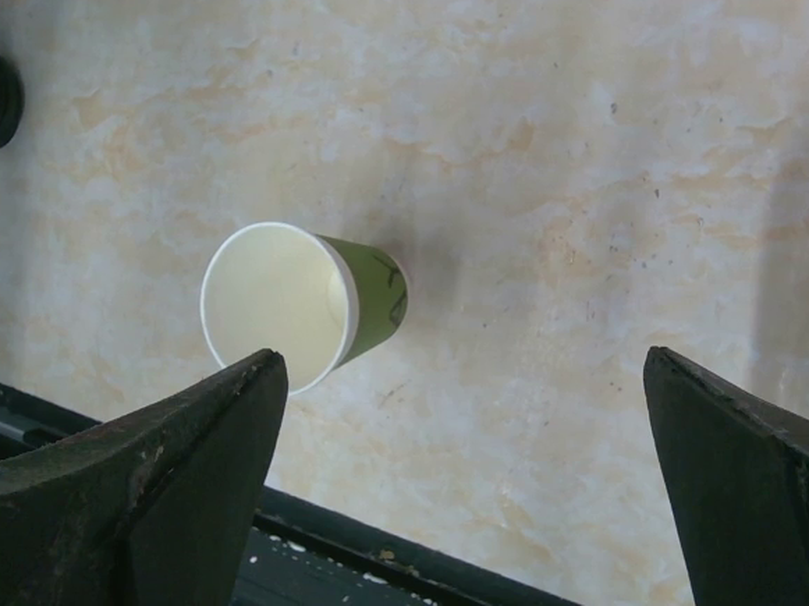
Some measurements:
(1) What's the forward offset of the cup from the fingertips along the tool axis?
Solution: ~6.3 inches
(2) Where does the cup sit laterally compared with the fingertips?
Solution: 4.3 inches to the left
